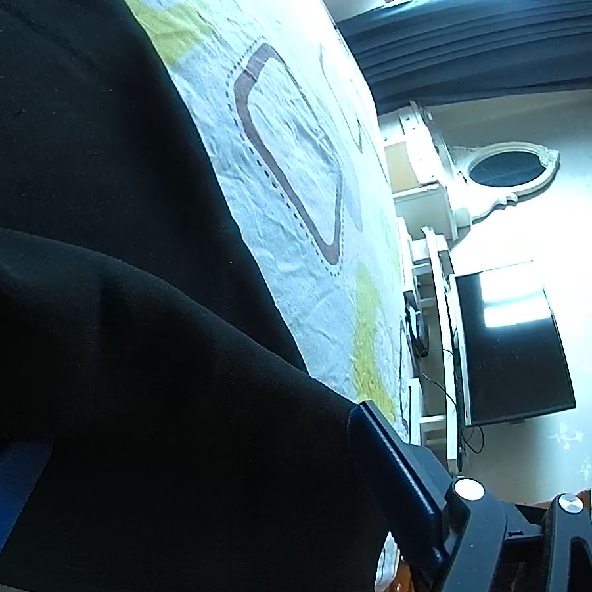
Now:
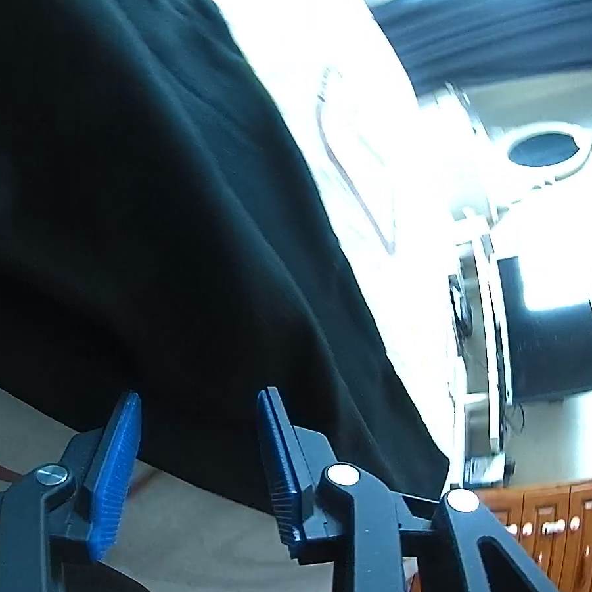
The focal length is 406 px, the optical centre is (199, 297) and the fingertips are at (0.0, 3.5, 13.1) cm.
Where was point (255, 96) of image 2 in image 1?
[124, 35]
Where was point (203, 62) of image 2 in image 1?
out of view
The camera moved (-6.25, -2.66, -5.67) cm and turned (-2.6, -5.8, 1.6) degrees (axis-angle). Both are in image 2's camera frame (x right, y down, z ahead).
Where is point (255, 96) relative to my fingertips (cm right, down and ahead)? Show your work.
Same point in image 1: (124, 35)
Lens distortion: too large to triangulate
Depth ≈ 20.0 cm
Right of the camera ≈ 3.0 cm
Down from the camera ≈ -10.9 cm
From the fingertips = (right, down, depth) − fingertips = (3.0, -10.9, 20.0) − (0.0, 3.5, 13.1) = (3.0, -14.4, 6.9) cm
If I closed now, would that point be between the fingertips? no
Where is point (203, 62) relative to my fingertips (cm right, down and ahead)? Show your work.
Same point in image 1: out of view, so can't triangulate
Depth ≈ 18.2 cm
Right of the camera ≈ 0.2 cm
Down from the camera ≈ -12.0 cm
From the fingertips = (right, down, depth) − fingertips = (0.2, -12.0, 18.2) − (0.0, 3.5, 13.1) = (0.2, -15.5, 5.1) cm
If I closed now, would that point be between the fingertips? no
